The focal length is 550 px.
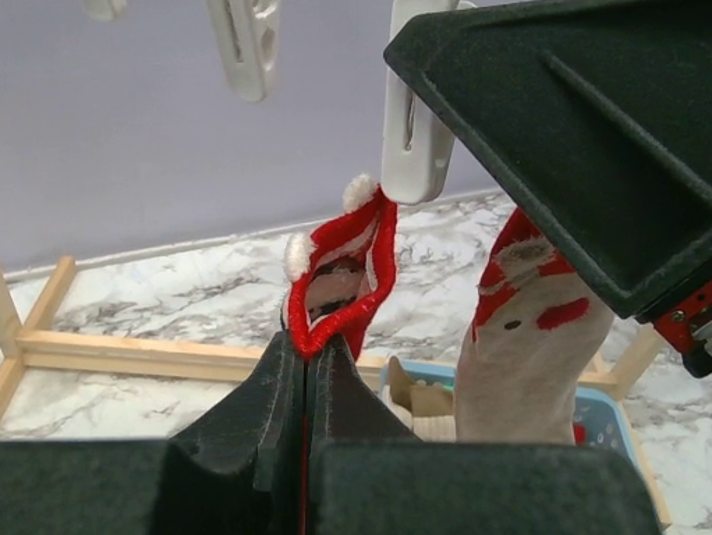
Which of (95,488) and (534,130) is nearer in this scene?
(95,488)

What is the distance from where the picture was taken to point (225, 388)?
1.742ft

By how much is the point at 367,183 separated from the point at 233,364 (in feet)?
1.301

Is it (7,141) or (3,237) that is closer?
(7,141)

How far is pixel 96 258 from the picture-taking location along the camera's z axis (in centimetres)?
64.0

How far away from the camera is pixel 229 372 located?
20.72 inches

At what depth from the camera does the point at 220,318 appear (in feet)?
1.962

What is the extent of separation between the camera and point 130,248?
0.658m

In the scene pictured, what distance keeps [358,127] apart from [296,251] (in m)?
0.581

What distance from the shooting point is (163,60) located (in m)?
0.529

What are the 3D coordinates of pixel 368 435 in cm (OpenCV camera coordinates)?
(0.2, 2.4, 7.8)

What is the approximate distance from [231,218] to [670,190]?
63.7cm

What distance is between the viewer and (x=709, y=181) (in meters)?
0.099

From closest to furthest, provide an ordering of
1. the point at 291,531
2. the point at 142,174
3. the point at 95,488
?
the point at 95,488
the point at 291,531
the point at 142,174

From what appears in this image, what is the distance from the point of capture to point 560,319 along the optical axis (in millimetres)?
195

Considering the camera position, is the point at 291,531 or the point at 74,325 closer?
the point at 291,531

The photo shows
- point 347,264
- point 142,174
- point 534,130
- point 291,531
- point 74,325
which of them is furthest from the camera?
point 142,174

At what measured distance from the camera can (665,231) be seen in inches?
4.03

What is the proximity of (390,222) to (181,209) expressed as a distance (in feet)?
1.794

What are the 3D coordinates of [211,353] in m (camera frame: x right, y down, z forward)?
(-0.136, 0.080, 0.507)

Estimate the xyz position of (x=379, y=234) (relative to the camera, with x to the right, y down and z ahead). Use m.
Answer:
(0.007, -0.009, 0.159)

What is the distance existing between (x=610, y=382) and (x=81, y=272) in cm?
58.8

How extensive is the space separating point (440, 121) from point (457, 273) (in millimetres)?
588
